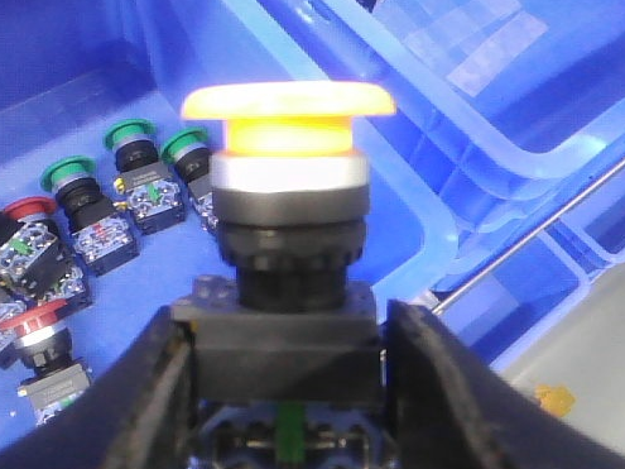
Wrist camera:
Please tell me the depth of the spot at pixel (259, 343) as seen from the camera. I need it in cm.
9.8 cm

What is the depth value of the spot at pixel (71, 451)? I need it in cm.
6.6 cm

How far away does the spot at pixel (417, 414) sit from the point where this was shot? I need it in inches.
3.6 in

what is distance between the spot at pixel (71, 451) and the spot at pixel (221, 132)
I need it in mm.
388 mm

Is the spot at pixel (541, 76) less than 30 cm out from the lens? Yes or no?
no

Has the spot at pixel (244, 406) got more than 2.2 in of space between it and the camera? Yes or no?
yes

